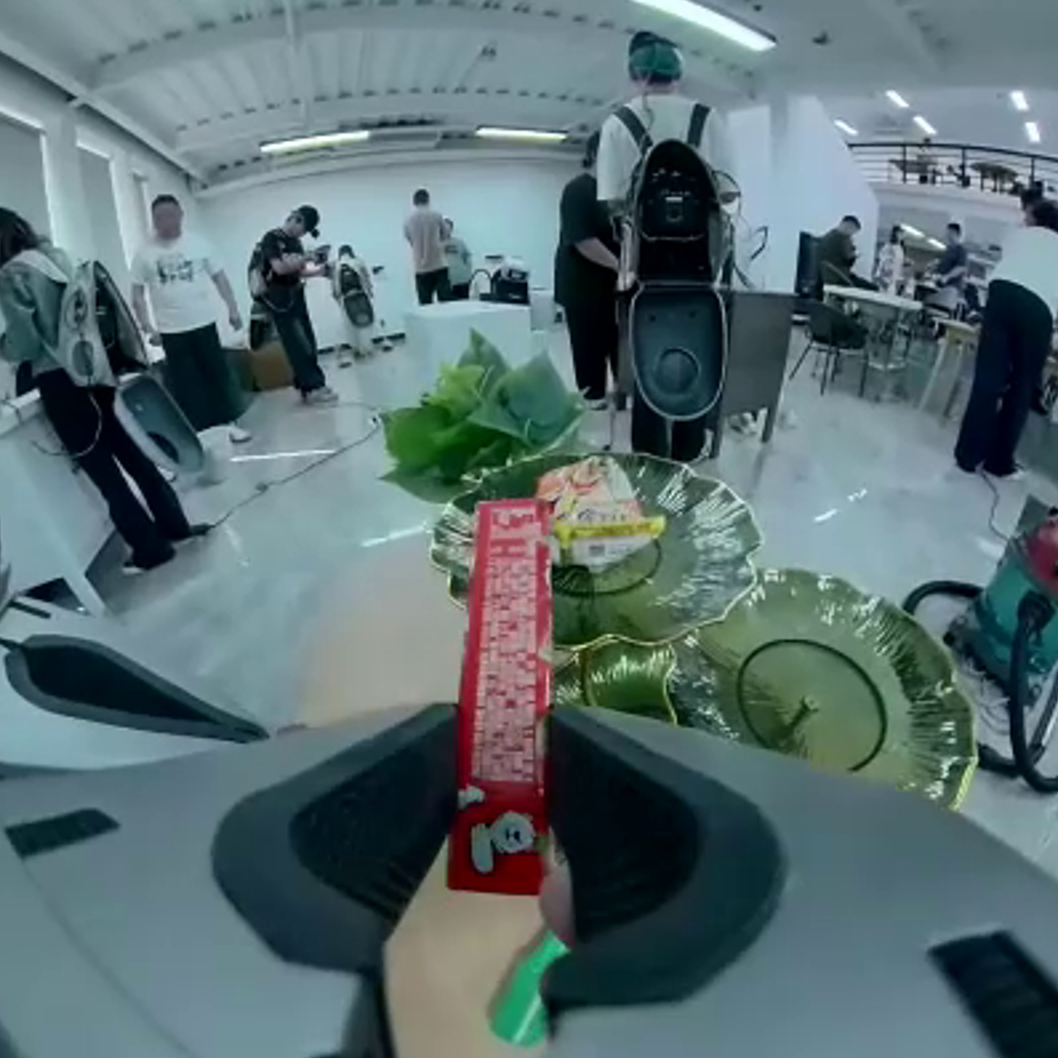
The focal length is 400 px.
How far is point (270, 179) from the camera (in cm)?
365.8
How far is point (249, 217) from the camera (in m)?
3.78
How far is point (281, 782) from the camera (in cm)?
5.9
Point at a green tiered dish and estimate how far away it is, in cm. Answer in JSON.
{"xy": [715, 552], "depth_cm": 18.0}
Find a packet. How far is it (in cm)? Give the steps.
Location: (507, 686)
Edge pixels: (460, 693), (551, 698)
Span in the image = √((551 − 460)² + (698 − 693)²) = 91 px
Actual span ≈ 2.6 cm
Depth = focal length × actual span ÷ span in the image = 400 × 2.6 ÷ 91 = 11.4 cm
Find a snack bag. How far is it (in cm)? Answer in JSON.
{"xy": [598, 515], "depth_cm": 18.3}
